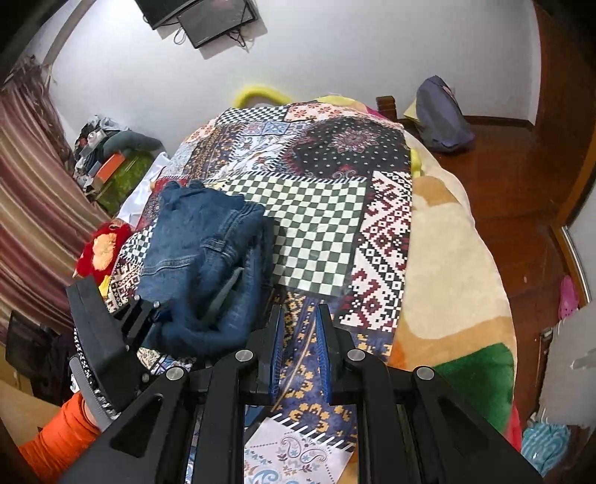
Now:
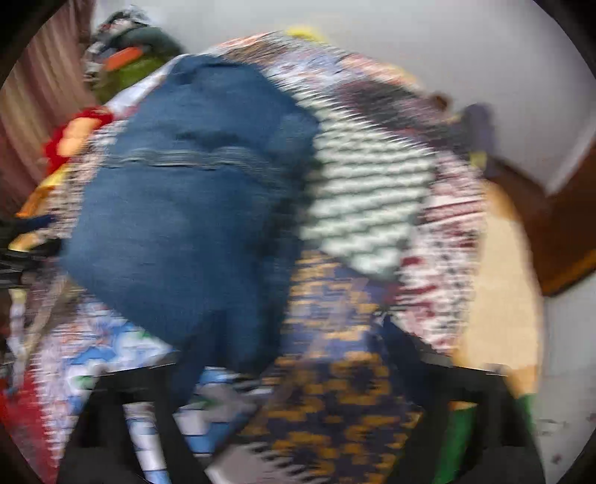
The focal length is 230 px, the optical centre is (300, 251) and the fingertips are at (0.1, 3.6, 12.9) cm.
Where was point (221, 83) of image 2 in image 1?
[195, 206]
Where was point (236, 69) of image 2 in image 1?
[201, 194]
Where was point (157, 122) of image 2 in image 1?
[167, 241]
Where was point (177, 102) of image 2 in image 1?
[174, 225]
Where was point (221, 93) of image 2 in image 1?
[197, 213]
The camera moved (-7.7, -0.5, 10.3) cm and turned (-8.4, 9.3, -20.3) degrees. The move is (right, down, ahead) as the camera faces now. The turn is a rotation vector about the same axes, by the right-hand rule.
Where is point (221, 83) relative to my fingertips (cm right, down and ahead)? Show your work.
Same point in image 1: (195, 206)
Lens distortion: too large to triangulate
Estimated depth ≈ 16.0 cm
Right of the camera ≈ -7.3 cm
Down from the camera ≈ -15.6 cm
Offset = (right, down, depth) - fingertips = (-7.3, -15.6, 16.0) - (0.1, 3.6, 12.9) = (-7.4, -19.2, 3.1) cm
Would the fingertips close on that exact spot? no
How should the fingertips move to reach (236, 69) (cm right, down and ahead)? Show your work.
Same point in image 1: (201, 194)
Lens distortion: too large to triangulate
Estimated depth ≈ 16.4 cm
Right of the camera ≈ -6.2 cm
Down from the camera ≈ -17.7 cm
Offset = (right, down, depth) - fingertips = (-6.2, -17.7, 16.4) - (0.1, 3.6, 12.9) = (-6.3, -21.3, 3.5) cm
Would the fingertips close on that exact spot? no
